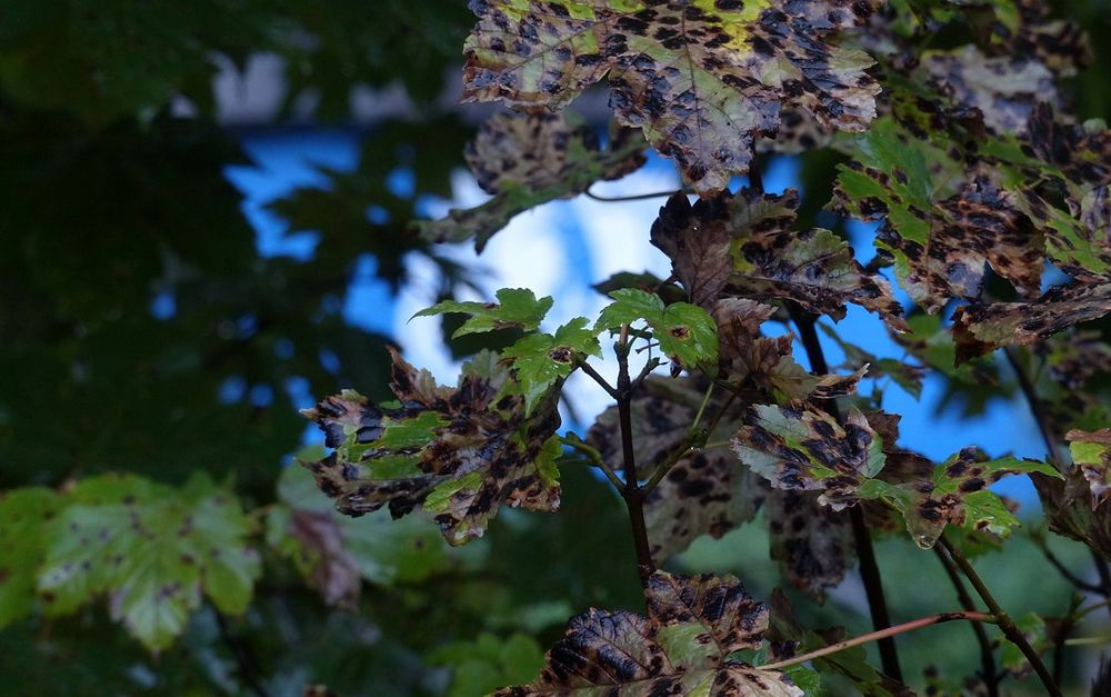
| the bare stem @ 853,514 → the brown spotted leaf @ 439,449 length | 19.5 centimeters. |
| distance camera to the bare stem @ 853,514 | 76.2 centimeters. |
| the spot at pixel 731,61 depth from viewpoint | 69.4 centimeters. |
